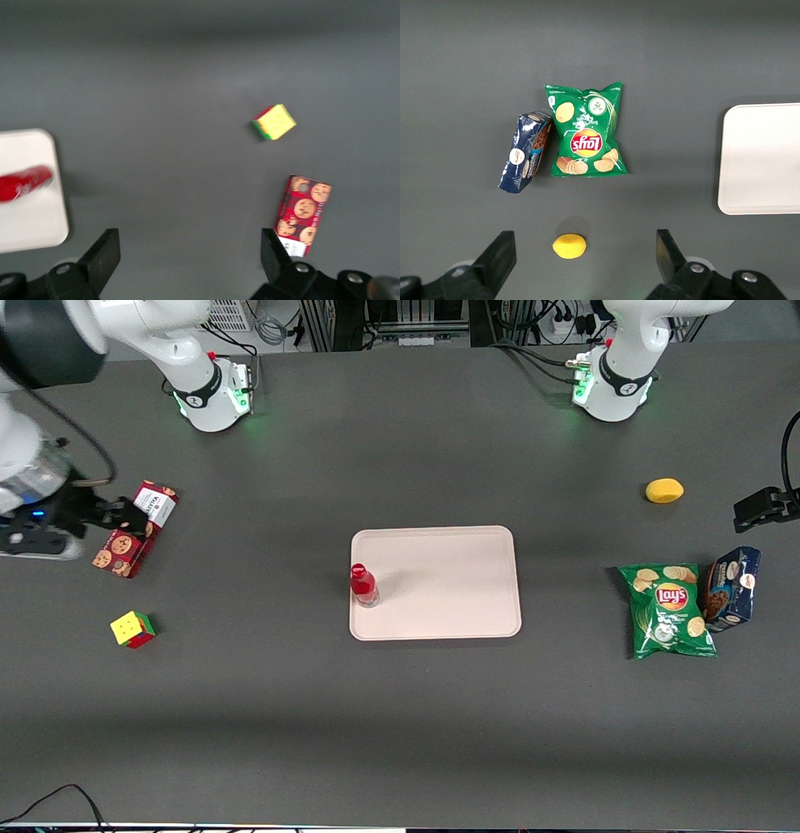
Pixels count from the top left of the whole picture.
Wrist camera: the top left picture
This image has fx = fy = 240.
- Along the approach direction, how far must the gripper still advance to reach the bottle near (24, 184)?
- Close to 292mm.
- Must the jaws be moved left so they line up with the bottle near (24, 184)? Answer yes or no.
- Yes.
